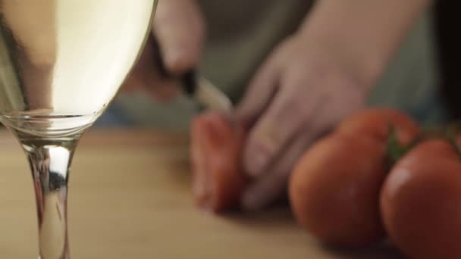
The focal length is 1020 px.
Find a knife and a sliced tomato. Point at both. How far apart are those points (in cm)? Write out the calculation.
Knife: at (196, 85), depth ≈ 78.7 cm
Sliced tomato: at (216, 161), depth ≈ 68.0 cm
Gap in the image plane ≈ 5.8 cm
Depth gap = 78.7 − 68.0 = 10.7 cm
Straight-line distance = √(gap in the image plane² + depth gap²) = √(5.8² + 10.7²) = 12.2 cm
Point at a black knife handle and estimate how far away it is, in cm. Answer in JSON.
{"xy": [183, 78], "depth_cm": 78.0}
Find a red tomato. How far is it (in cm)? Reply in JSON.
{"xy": [340, 189], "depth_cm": 59.5}
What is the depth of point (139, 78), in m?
0.833
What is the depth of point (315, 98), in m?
0.747
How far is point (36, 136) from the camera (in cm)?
47.3
